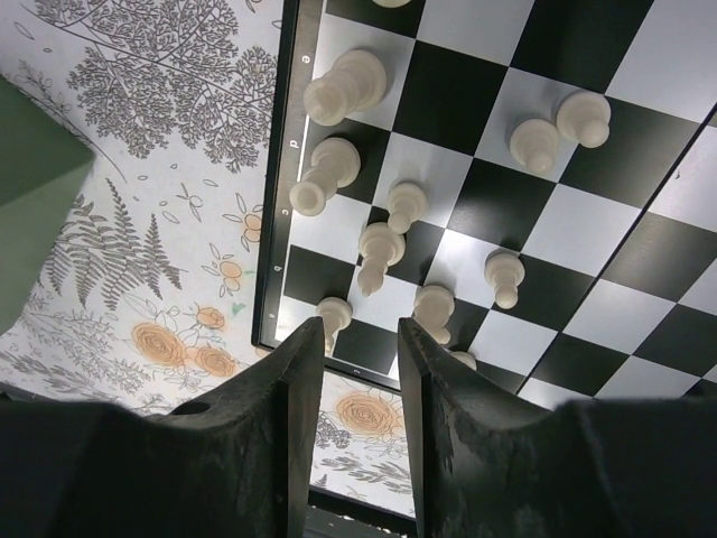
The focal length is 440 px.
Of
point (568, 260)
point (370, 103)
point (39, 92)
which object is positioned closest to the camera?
point (370, 103)

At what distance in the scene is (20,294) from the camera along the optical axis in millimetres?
279

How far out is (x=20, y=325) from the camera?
322 millimetres

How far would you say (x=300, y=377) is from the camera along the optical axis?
4.03 inches

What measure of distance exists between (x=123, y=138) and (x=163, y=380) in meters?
0.181

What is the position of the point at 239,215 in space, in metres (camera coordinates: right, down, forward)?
(-0.062, -0.029, 0.220)

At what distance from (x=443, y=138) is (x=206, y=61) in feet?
0.340

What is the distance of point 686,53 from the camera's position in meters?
0.129

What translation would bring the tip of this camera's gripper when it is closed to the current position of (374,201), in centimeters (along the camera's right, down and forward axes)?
(0.7, -4.9, 3.0)

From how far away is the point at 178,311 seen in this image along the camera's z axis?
271 mm

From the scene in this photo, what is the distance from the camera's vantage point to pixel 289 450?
0.288ft

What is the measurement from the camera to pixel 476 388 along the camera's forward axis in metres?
0.087

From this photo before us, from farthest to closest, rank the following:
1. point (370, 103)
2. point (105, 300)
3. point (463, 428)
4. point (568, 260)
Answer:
point (105, 300)
point (568, 260)
point (370, 103)
point (463, 428)

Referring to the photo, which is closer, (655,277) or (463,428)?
(463,428)

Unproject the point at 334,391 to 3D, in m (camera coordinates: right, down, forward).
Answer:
(-0.018, 0.075, 0.280)

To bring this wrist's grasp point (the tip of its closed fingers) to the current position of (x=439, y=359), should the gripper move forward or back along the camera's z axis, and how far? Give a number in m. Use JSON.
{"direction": "back", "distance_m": 0.045}

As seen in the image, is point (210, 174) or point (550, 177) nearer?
point (550, 177)

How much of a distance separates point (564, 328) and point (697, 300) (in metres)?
0.050

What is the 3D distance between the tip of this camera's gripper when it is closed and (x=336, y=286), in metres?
0.063

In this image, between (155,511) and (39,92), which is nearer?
(155,511)

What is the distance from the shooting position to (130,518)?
3.7 cm

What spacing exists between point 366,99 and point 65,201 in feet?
0.582

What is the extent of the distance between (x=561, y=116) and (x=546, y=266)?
0.061m

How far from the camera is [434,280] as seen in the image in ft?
0.638

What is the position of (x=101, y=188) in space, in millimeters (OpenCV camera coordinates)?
(-139, -45, 231)

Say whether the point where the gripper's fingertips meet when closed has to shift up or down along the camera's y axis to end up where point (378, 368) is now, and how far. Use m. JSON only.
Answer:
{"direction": "down", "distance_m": 0.031}
